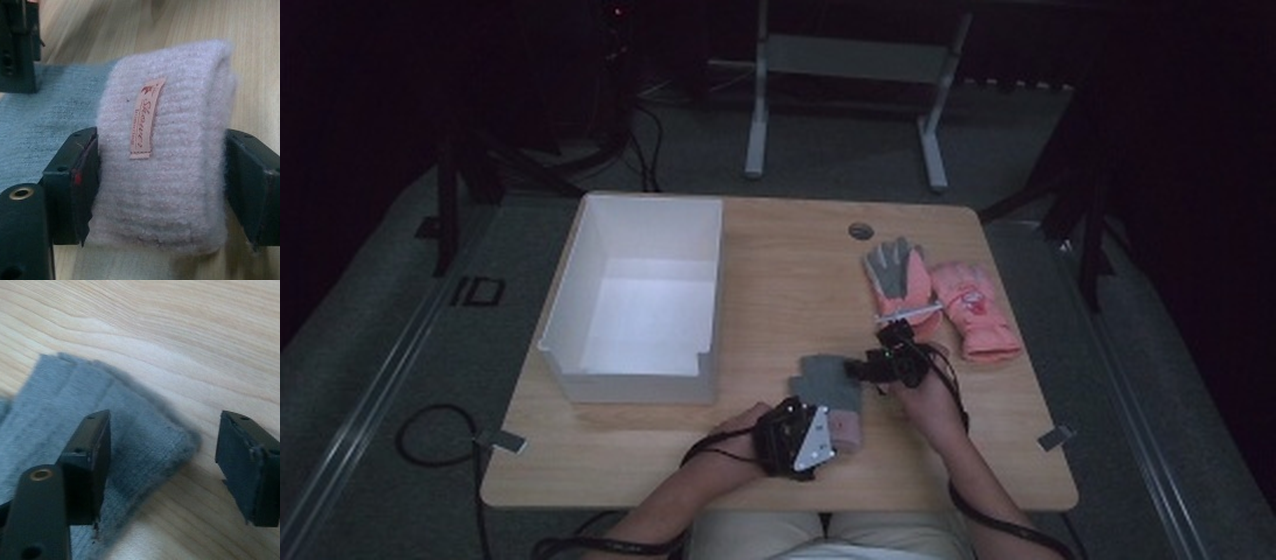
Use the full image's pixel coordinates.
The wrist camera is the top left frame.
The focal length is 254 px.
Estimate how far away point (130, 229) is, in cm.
10.0
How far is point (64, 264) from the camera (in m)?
0.119
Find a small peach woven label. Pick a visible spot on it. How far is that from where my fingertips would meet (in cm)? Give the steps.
Where the fingertips would meet: at (158, 157), depth ~ 11.4 cm
Small peach woven label: at (146, 120), depth ~ 9.3 cm
Forward = object depth - fingertip depth = 9.3 - 11.4 = -2.1 cm
Right of the fingertips ~ -0.6 cm
Down from the fingertips ~ -1.5 cm
Total distance = sqrt(forward**2 + right**2 + down**2) = sqrt((-2.1)**2 + (-0.6)**2 + (-1.5)**2) = 2.6 cm
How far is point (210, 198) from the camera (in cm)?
8.4
